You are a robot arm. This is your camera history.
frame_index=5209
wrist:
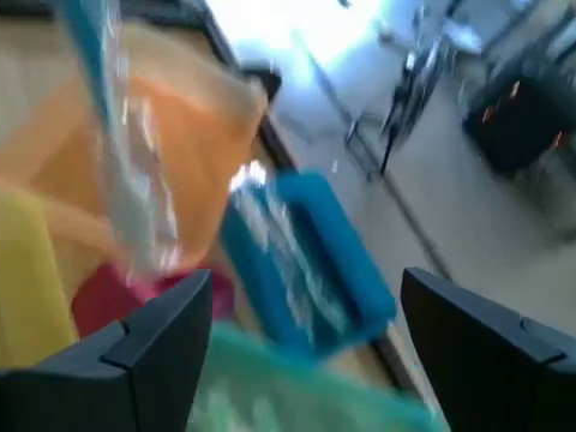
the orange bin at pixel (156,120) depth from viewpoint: 0.46 metres
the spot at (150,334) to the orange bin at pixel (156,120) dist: 0.43 metres
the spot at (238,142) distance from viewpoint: 0.49 metres
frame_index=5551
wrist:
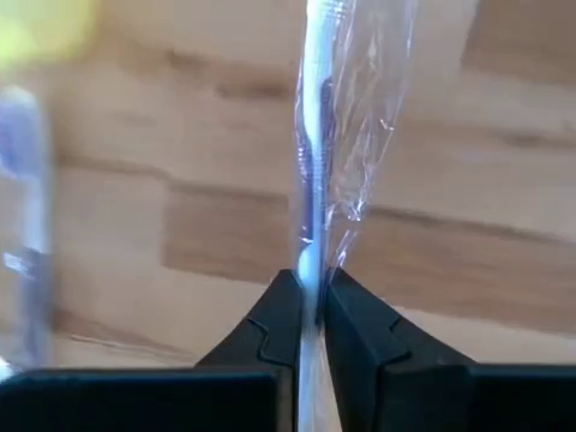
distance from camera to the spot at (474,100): 0.14 metres
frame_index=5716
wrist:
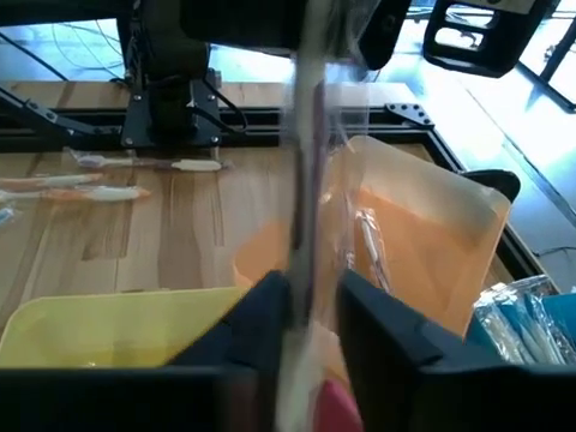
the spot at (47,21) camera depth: 0.72 metres
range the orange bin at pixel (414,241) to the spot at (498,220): 0.09 metres
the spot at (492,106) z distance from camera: 2.53 metres
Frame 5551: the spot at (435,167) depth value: 0.15 metres
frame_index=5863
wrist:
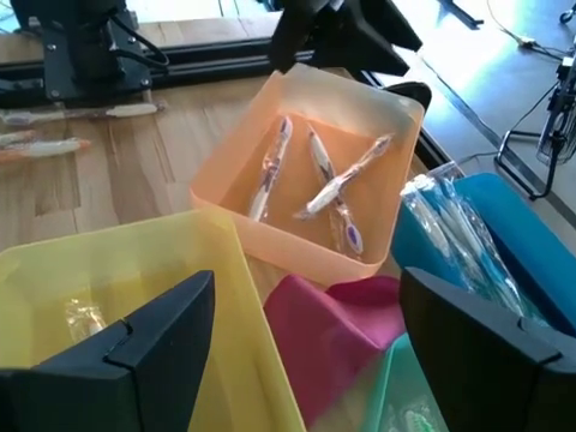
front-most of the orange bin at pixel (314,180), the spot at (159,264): The spot at (159,264)
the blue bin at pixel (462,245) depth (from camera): 0.36 metres
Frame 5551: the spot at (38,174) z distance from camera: 0.16 metres
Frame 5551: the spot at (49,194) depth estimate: 0.16 metres
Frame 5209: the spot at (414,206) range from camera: 2.03 metres
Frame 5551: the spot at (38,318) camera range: 0.18 metres
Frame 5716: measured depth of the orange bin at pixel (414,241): 0.44 metres
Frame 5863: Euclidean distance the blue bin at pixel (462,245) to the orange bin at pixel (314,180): 0.18 metres
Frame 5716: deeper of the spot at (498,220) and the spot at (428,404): The spot at (498,220)
